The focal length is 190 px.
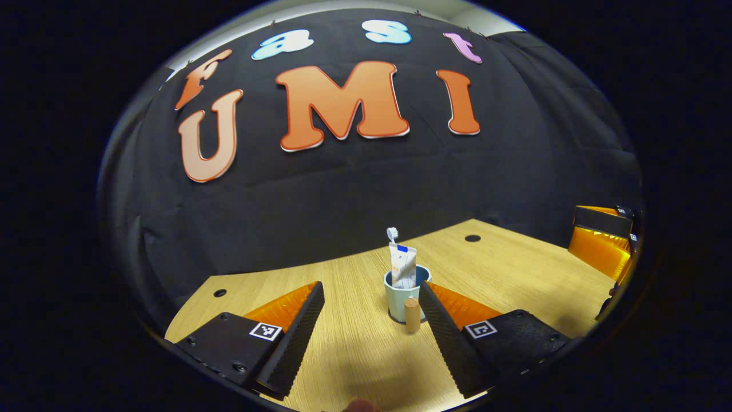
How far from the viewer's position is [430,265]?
1.285ft

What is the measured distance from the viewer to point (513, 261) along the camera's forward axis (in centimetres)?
31.5

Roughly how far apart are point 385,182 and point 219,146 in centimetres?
41.7

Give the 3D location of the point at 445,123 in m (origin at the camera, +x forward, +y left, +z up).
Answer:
(0.411, -0.214, 0.264)

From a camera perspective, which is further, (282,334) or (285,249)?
(285,249)

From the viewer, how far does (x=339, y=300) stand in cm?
32.6

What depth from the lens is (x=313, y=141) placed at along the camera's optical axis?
358 mm

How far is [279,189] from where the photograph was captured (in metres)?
0.367

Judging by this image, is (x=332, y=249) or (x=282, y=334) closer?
(x=282, y=334)

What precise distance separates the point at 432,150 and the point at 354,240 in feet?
1.083

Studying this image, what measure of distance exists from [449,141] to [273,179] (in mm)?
455

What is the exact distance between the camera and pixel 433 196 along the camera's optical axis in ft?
1.522

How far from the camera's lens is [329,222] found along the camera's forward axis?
1.369ft

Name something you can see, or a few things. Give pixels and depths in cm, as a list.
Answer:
- desk (514, 274): 27.1 cm

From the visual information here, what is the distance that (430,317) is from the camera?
0.337 feet

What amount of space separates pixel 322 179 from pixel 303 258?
230 mm

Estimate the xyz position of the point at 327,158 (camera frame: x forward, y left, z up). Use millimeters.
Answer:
(375, 82, 124)

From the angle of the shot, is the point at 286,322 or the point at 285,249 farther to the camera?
the point at 285,249
